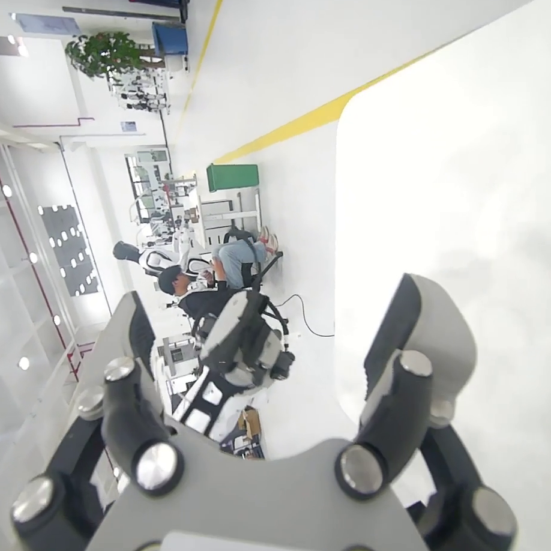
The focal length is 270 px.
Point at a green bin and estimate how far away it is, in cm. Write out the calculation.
Pixel: (221, 176)
Opposite edges: (207, 178), (258, 172)
Size in the image = sqrt((258 - 207)**2 + (178 - 172)**2) = 51 px
Actual size ~ 49.6 cm
Distance = focal length * actual size / size in the image = 270 * 49.6 / 51 = 262.6 cm
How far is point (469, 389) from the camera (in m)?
0.30
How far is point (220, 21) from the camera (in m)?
2.86
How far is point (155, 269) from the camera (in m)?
2.63
